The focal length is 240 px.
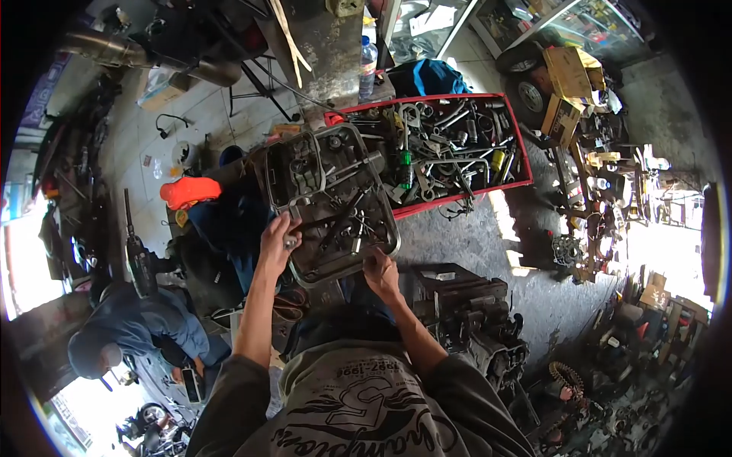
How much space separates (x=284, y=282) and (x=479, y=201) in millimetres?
1239

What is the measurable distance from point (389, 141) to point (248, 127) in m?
0.895

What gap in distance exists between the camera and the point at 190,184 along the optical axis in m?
0.426

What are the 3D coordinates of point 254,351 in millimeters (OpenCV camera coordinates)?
(-184, 192, 347)

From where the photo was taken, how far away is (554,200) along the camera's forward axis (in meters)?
1.263

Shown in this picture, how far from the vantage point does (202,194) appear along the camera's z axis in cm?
49.2

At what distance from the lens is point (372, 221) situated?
0.631m

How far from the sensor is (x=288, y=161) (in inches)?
22.02

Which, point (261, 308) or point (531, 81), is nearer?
point (261, 308)

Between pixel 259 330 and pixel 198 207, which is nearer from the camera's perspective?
pixel 259 330

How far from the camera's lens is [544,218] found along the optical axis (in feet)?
4.369

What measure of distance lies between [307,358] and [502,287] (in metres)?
0.773

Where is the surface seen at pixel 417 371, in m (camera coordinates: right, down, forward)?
(0.112, 0.256, 0.400)

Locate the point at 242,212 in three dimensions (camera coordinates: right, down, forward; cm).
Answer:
(-30.8, -7.5, 55.3)

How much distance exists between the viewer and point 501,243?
4.436ft

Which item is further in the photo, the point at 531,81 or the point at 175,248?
the point at 531,81

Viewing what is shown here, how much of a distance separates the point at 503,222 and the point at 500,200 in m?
0.148

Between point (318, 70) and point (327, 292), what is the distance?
0.597 m

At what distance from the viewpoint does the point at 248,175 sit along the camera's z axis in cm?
59.0

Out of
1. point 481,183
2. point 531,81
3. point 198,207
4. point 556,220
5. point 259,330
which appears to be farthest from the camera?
point 556,220

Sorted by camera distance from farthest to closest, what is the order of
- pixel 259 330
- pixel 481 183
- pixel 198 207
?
pixel 481 183, pixel 198 207, pixel 259 330

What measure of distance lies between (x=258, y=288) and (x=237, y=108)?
1.174 meters

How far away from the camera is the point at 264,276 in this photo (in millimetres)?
428
